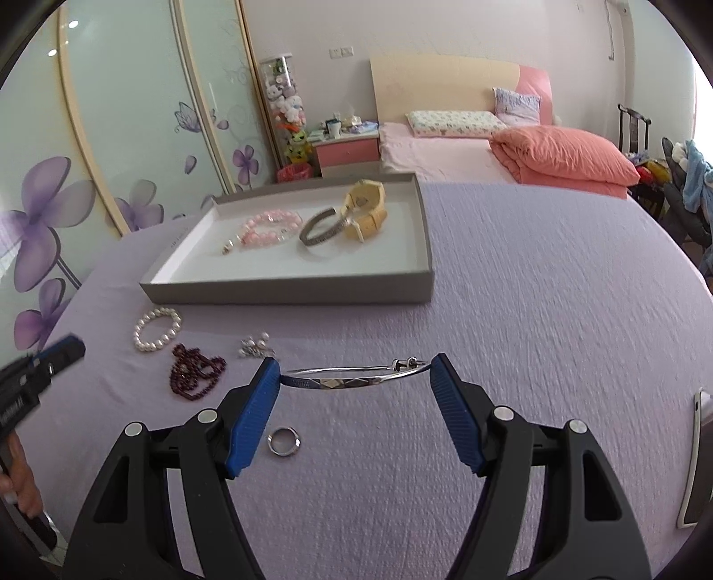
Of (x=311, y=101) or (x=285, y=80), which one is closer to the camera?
(x=285, y=80)

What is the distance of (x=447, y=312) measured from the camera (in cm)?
21.5

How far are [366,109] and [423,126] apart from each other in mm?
610

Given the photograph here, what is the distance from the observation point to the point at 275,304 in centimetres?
24.5

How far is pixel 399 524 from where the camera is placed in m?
0.111

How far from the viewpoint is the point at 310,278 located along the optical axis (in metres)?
0.213

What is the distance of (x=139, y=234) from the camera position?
1.533ft

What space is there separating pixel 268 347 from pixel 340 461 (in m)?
0.110

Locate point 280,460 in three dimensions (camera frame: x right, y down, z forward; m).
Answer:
(-0.049, 0.110, 0.148)

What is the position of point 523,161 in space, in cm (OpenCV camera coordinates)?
(72.3, -55.4, 93.1)

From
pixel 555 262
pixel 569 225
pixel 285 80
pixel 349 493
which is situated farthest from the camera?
pixel 285 80

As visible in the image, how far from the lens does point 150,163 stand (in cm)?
82.9

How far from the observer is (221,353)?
0.215m

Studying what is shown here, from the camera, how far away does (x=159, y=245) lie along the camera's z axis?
395 millimetres

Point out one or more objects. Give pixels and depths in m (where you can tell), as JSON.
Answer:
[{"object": "white pearl bracelet", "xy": [157, 328]}, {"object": "bed", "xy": [513, 147], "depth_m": 1.020}, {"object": "flowered wardrobe", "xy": [112, 133]}, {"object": "grey tray", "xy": [290, 292], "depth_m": 0.228}, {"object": "silver bangle", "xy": [352, 379]}, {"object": "dark red bead string", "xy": [196, 370]}]

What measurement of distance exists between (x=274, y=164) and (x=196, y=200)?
1068 mm

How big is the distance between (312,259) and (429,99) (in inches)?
79.79

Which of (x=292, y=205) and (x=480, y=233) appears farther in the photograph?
(x=292, y=205)
